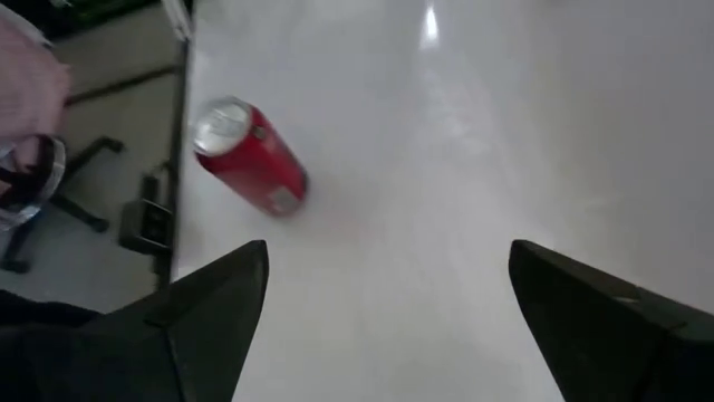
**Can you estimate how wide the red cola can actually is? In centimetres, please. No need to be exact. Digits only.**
6

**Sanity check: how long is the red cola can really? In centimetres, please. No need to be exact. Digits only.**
12

